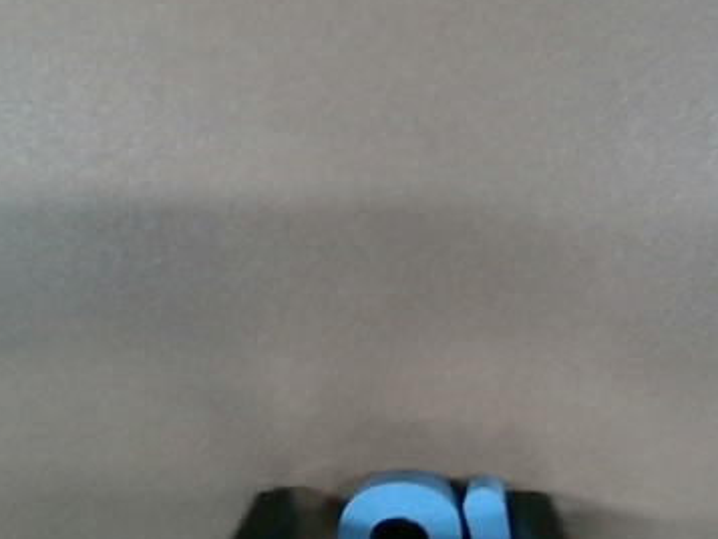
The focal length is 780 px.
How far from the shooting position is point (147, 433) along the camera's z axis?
16.5 cm

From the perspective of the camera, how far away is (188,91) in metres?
0.16

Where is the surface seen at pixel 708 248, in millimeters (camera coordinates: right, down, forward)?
(67, -4, 143)

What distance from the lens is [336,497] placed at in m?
0.16

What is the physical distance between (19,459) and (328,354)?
0.225ft

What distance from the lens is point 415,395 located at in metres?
0.15

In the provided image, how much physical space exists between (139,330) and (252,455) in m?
0.03

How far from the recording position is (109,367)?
0.542ft

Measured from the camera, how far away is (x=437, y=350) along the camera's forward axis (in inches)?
6.05

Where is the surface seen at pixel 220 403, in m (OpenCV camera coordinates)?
(-0.027, 0.027, 0.162)

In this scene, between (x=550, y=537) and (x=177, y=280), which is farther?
(x=177, y=280)

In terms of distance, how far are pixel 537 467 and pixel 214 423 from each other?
6.6 centimetres

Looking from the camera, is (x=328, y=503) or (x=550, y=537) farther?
(x=328, y=503)

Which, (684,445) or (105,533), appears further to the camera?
(105,533)

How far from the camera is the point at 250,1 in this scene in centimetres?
15.5

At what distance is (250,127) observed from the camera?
157 mm

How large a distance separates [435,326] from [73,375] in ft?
0.24

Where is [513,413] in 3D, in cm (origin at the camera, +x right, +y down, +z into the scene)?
(3.1, 2.8, 15.2)

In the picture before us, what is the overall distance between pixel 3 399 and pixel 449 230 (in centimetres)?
9.8

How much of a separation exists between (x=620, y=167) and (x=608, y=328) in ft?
0.10

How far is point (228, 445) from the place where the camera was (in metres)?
0.16
